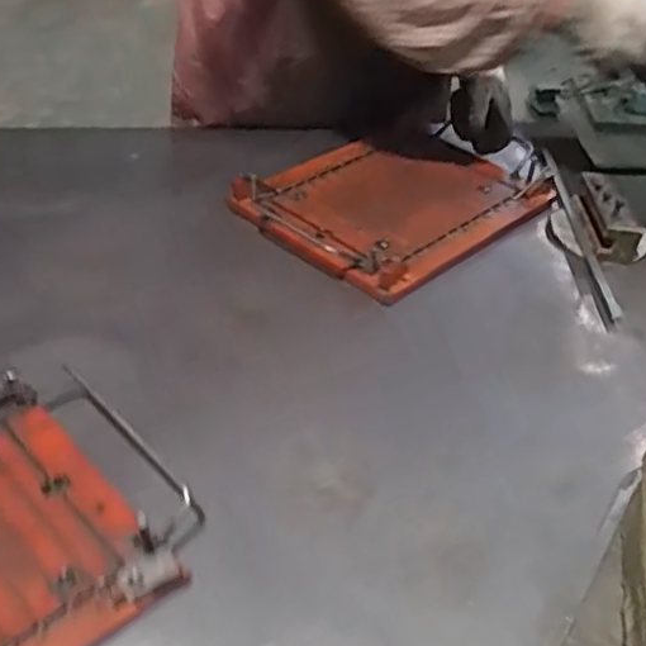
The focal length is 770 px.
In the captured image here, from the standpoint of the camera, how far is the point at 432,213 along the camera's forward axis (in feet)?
2.836

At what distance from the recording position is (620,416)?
658mm

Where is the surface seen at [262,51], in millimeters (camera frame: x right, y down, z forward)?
(-73, -333, 978)

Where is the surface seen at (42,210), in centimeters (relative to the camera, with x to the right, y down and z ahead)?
(-30.9, -12.3, 88.4)

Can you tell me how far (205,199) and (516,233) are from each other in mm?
354

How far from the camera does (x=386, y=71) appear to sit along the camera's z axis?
3.348 feet

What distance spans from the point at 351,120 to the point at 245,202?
281 millimetres

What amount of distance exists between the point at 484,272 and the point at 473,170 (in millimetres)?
198

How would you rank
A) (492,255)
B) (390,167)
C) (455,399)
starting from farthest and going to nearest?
(390,167) → (492,255) → (455,399)

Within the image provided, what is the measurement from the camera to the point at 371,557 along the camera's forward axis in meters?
0.545

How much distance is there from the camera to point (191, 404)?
0.665 meters

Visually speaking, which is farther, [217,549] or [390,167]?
[390,167]

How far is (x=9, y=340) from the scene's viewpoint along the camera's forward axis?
70.6 cm

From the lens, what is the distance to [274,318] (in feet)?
2.459

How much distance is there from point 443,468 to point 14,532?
319 millimetres

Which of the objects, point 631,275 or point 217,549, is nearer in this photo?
point 217,549

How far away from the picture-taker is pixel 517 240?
870 mm

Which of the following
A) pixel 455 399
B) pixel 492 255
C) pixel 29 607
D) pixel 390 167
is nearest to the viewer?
pixel 29 607

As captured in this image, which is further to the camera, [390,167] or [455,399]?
[390,167]

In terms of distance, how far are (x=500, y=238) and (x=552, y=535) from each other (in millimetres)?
399

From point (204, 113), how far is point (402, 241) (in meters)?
0.395

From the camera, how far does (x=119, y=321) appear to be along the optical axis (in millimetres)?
724

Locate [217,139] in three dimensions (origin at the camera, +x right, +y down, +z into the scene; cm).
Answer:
(-13.8, -23.9, 104.2)
